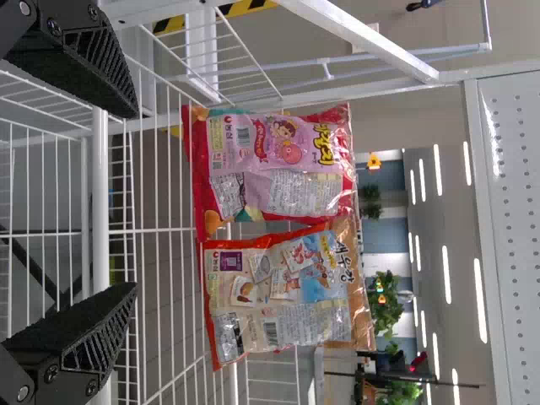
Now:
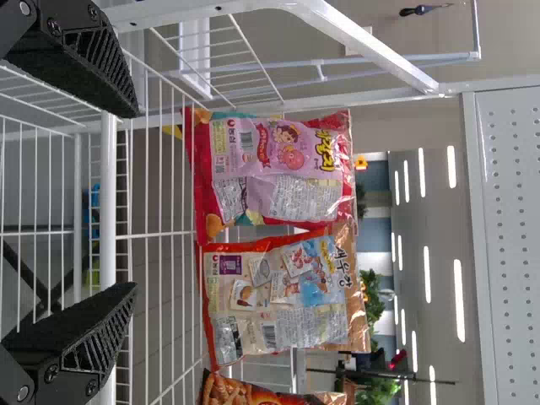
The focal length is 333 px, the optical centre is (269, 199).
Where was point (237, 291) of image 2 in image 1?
[237, 287]
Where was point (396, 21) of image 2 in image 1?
[402, 17]
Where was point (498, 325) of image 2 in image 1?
[508, 319]
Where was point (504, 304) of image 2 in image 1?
[514, 297]
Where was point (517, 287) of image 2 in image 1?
[527, 278]
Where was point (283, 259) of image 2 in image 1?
[284, 254]
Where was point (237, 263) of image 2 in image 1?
[238, 260]
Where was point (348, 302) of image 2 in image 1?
[351, 298]
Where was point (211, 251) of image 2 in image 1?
[211, 248]
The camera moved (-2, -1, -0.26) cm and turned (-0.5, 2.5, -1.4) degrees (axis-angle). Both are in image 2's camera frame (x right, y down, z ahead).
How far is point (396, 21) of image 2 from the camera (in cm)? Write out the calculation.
Match in image 1: (402, 17)
Lens distortion: small
With the camera's turn undone = (402, 17) rotated by (0.5, -2.5, 1.4) degrees = (390, 19)
Shift in x = 390 - 396 = -6 px, too small to triangulate
Depth ≈ 141.3 cm
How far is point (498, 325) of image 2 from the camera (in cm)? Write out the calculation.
Match in image 1: (508, 319)
Lens distortion: small
With the camera's turn undone = (508, 319) rotated by (0.5, -2.5, 1.4) degrees = (483, 318)
Shift in x = 483 - 498 = -15 px
Pixels from centre = 483 - 269 = 214 px
Depth = (focal length · move right - pixels from centre · move ahead) / shift = (333 · (-2) - 214 · (-0.26)) / (-15) = (-666 - (-55.64)) / (-15) = -610.36 / (-15) = 40.7 cm
